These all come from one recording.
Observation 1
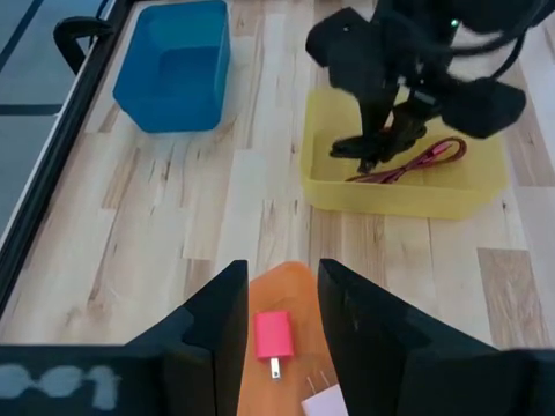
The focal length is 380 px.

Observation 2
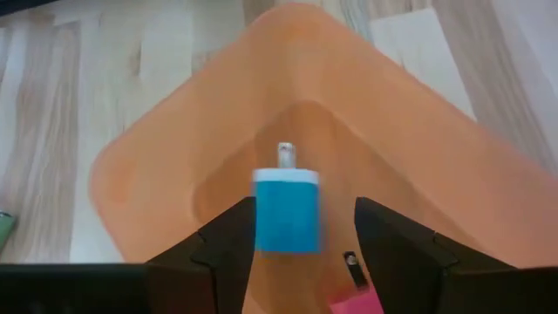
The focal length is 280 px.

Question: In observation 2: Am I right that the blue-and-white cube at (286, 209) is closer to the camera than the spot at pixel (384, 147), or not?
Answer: yes

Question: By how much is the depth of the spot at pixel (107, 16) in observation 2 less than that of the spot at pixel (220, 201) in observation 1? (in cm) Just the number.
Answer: 18.1

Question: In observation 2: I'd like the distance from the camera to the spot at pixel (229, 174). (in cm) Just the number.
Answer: 18.1

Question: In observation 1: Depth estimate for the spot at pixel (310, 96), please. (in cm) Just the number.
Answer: 41.9

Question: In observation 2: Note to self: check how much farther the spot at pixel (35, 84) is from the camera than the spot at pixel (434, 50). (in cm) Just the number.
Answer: 5.7

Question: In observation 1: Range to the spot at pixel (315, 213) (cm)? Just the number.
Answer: 41.8

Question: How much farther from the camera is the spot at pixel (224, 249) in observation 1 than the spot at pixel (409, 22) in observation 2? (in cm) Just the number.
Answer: 20.9

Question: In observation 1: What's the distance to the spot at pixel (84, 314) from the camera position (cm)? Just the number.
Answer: 37.8

